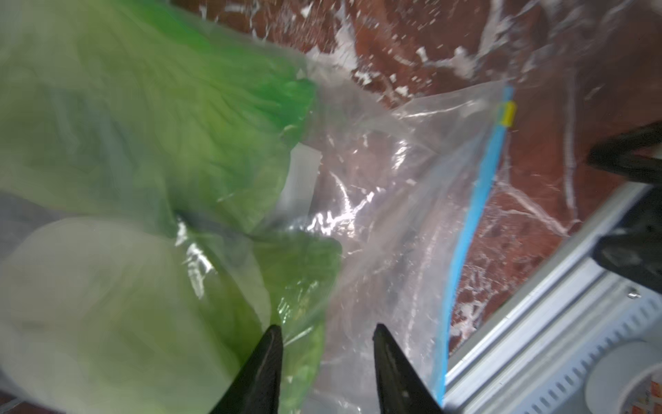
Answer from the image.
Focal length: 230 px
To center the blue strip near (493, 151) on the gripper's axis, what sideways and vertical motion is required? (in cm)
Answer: Roughly 13.6 cm right and 3.9 cm up.
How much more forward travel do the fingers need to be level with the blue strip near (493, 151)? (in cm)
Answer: About 12.9 cm along the axis.
